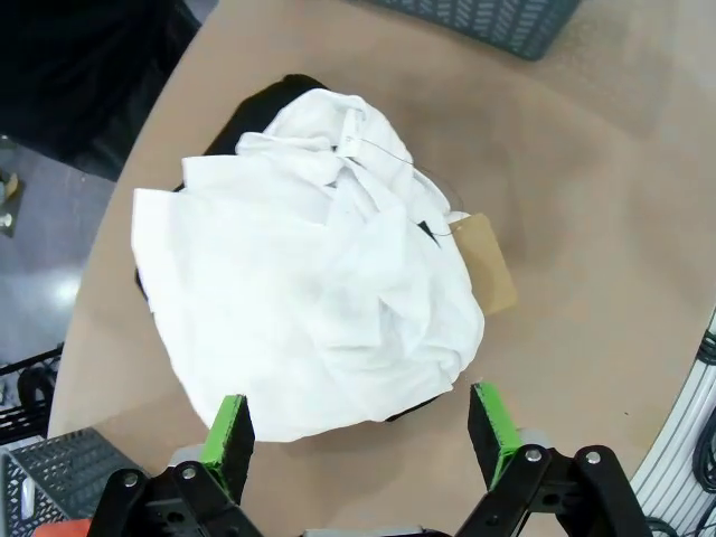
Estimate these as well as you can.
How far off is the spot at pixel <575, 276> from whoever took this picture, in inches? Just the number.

12.0

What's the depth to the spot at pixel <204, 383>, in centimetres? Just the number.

23.9

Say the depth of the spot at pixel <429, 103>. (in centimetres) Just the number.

32.2

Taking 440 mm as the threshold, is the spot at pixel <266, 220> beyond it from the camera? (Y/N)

N

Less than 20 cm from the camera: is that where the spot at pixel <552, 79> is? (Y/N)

N

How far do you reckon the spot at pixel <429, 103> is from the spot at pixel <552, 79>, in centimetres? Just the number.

11.9

